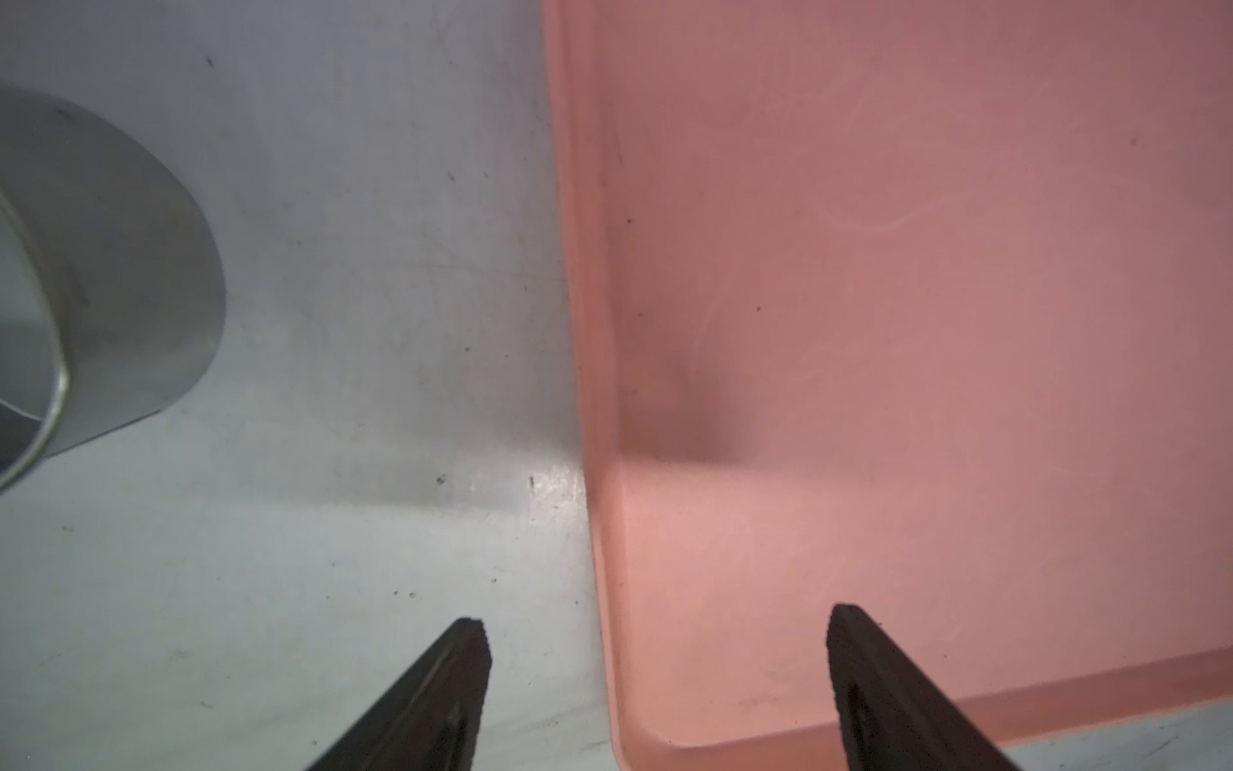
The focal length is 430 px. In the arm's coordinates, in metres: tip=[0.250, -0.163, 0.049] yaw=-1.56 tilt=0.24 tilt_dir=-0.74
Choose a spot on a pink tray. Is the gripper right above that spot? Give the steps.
Pink tray: at (896, 212)
Spot straight below the gripper: (608, 534)
Error right in the image: about 0.074 m
Error up in the image: about 0.082 m
Image right, in the arm's axes = (cos(yaw), sin(yaw)) = (cos(-1.56), sin(-1.56)) = (0.011, -1.000)
Image up, in the arm's axes = (-sin(yaw), cos(yaw)) = (1.000, 0.011)
Move = error right * image right + error up * image up = 0.074 * (0.011, -1.000) + 0.082 * (1.000, 0.011) = (0.083, -0.073) m
New position = tip + move = (0.250, -0.163) + (0.083, -0.073) = (0.333, -0.236) m
Distance to move = sqrt(0.083^2 + (-0.073)^2) = 0.111 m
Lined up (within 0.02 m)? 0.111 >= 0.02, so no
